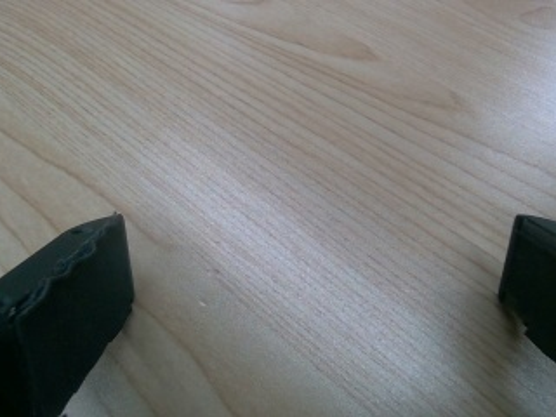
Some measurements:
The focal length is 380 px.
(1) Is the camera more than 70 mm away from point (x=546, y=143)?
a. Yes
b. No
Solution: a.
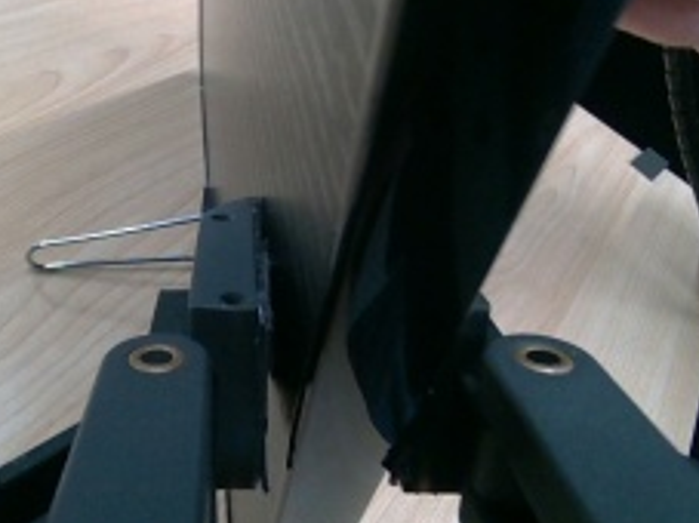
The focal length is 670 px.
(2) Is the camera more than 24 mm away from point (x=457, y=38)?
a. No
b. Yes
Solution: b.
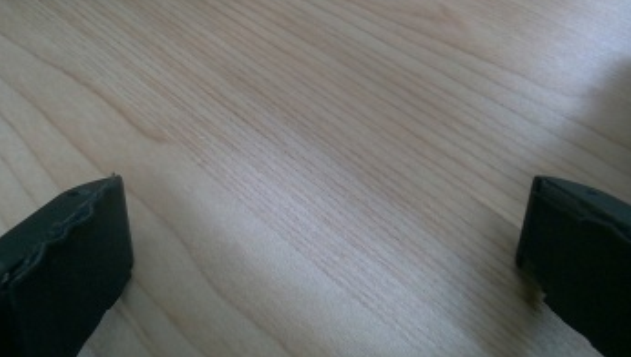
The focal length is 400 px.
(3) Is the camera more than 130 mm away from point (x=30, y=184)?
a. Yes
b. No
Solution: b.
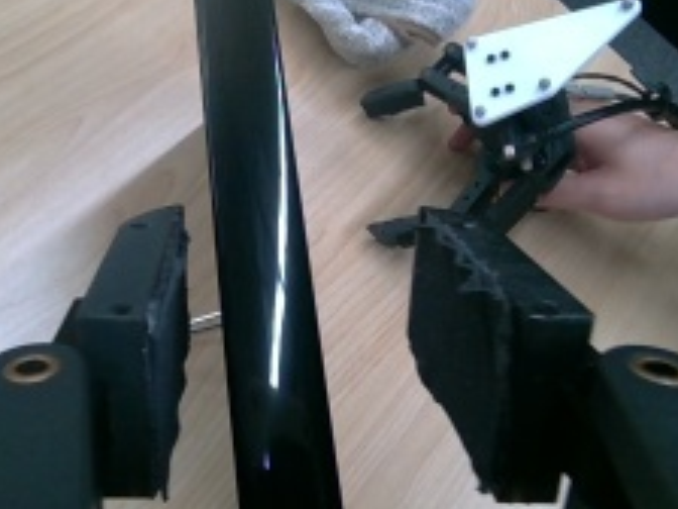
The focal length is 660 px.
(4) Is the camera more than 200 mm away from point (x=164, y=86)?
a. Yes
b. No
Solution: a.
